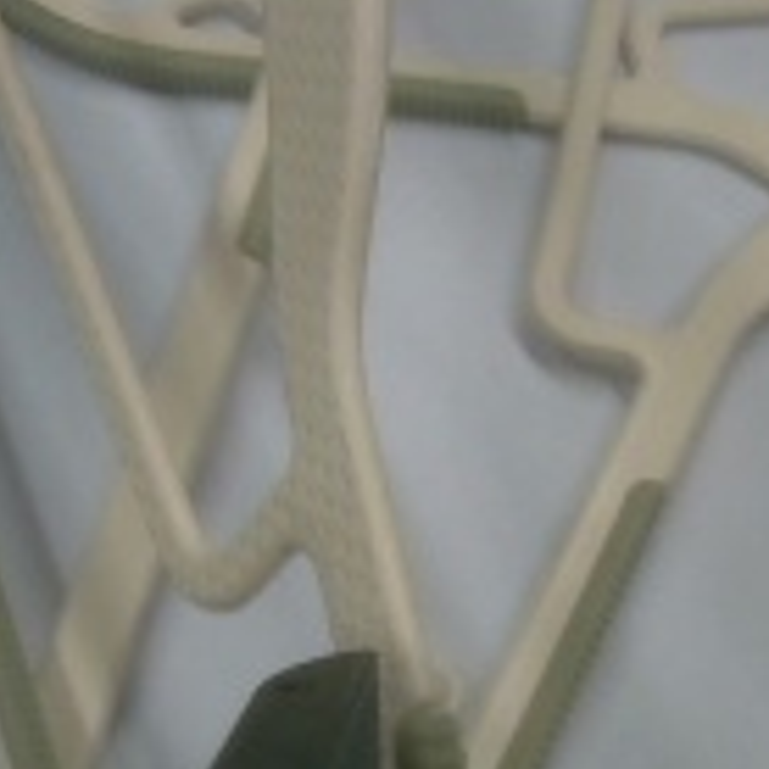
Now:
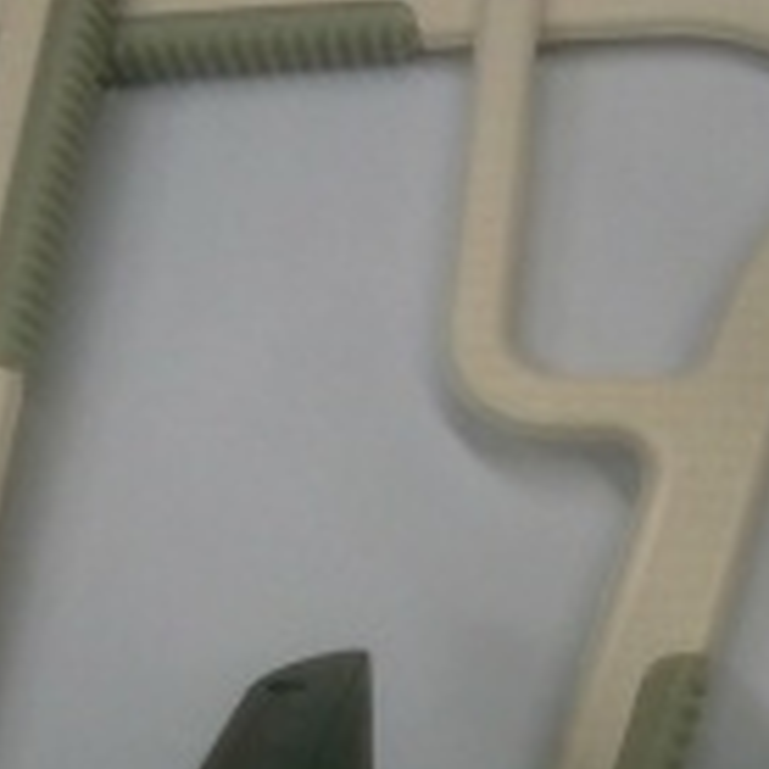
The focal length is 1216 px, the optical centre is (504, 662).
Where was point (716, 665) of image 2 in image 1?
[670, 499]
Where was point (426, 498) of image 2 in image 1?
[504, 381]
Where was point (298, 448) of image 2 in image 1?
[427, 340]
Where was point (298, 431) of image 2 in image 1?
[428, 331]
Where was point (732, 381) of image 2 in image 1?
[697, 340]
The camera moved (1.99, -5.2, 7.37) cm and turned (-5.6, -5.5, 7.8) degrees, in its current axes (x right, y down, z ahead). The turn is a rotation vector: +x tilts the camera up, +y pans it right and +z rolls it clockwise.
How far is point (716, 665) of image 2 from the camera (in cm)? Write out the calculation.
Same point in image 1: (670, 499)
Lens distortion: small
Corrected for the turn = (670, 499) rotated by (5.6, 5.5, -7.8) degrees = (762, 342)
Parallax in y = 342 - 665 = -323 px
Pixels from centre = 342 - 662 = -320 px
Depth = (focal length × move down - pixels from centre × move ahead) / parallax = (1216 × (-5.2) - (-320) × 7.37) / (-323) = (-6323.2 - (-2358.4)) / (-323) = -3964.8 / (-323) = 12.3 cm
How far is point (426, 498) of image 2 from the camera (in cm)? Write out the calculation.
Same point in image 1: (504, 381)
Lens distortion: small
Corrected for the turn = (504, 381) rotated by (5.6, 5.5, -7.8) degrees = (575, 246)
Parallax in y = 246 - 498 = -252 px
Pixels from centre = 246 - 662 = -416 px
Depth = (focal length × move down - pixels from centre × move ahead) / parallax = (1216 × (-5.2) - (-416) × 7.37) / (-252) = (-6323.2 - (-3065.92)) / (-252) = -3257.28 / (-252) = 12.9 cm
